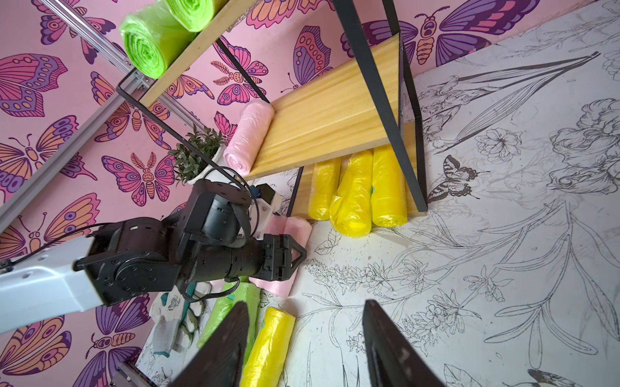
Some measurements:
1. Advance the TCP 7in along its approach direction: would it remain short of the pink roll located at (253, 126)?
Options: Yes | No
Yes
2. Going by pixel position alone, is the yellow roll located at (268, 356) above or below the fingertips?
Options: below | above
below
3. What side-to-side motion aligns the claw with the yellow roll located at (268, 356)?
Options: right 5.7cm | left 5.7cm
left 5.7cm
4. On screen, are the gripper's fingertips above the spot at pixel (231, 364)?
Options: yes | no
yes
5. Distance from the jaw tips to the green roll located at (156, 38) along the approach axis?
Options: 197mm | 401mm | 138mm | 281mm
197mm
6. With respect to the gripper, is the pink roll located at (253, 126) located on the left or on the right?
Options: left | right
left
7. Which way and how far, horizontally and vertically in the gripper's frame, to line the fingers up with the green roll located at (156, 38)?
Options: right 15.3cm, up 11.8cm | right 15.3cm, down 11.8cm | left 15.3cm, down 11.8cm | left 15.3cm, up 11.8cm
left 15.3cm, up 11.8cm
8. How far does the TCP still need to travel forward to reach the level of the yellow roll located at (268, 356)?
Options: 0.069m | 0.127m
0.127m
